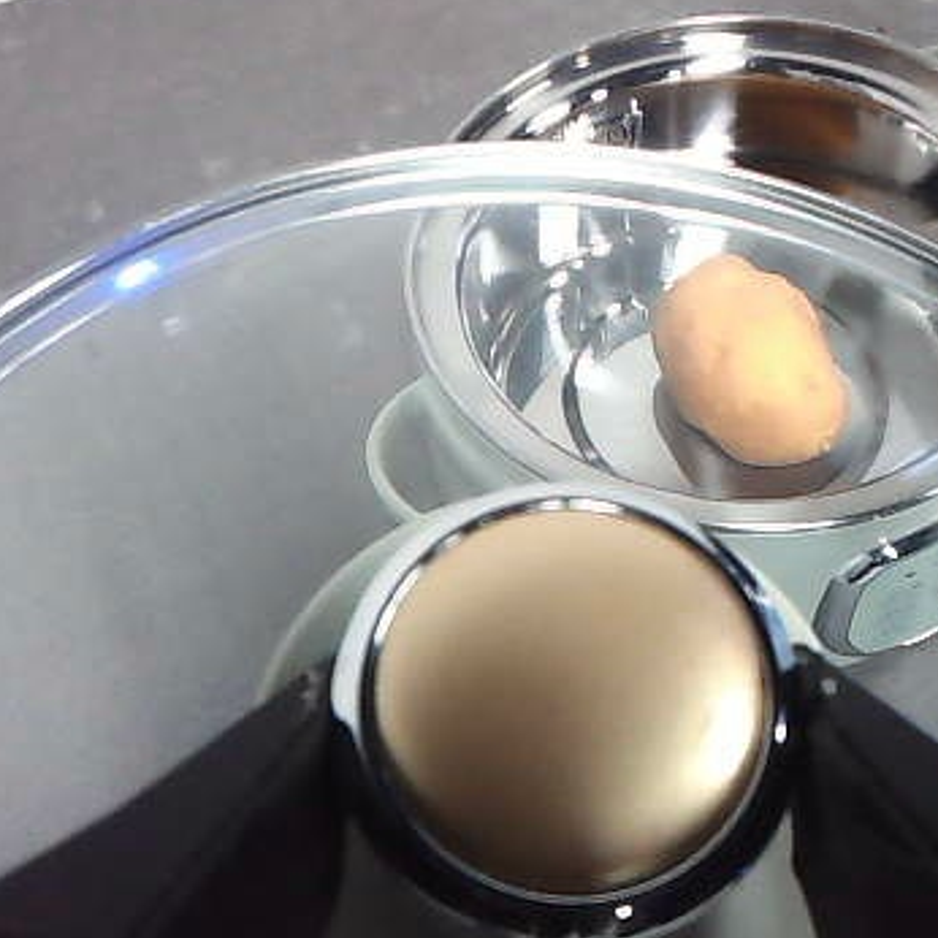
Please tell me the depth of the potato as seen from the camera. Round it. 45 centimeters
Tell me the width of the potato in the real world. Round it. 6 centimeters
